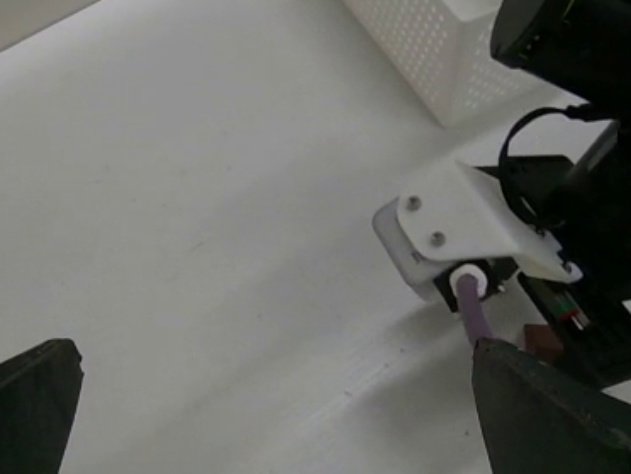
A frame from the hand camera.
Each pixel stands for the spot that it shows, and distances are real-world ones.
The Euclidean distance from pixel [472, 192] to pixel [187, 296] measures 0.229m.
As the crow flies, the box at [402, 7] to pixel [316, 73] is 0.087m.
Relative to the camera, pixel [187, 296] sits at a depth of 0.438m.
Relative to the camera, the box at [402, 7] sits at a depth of 0.478m.
